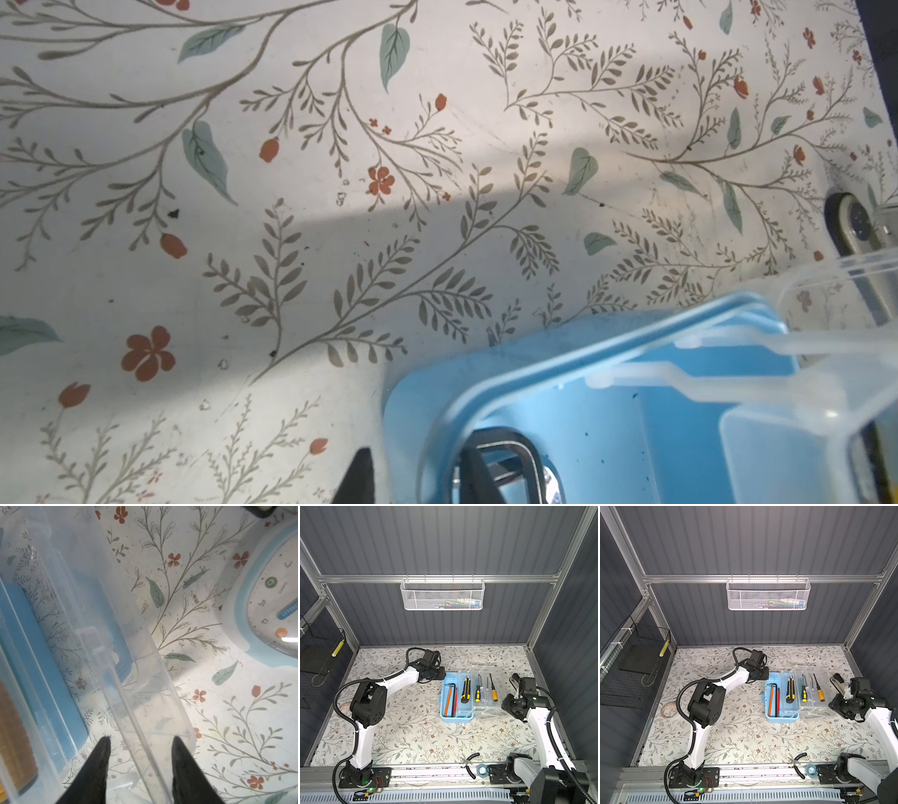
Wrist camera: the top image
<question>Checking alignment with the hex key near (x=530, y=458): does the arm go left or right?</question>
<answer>right</answer>
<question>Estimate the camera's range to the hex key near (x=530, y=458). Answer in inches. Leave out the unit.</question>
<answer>6.2</answer>
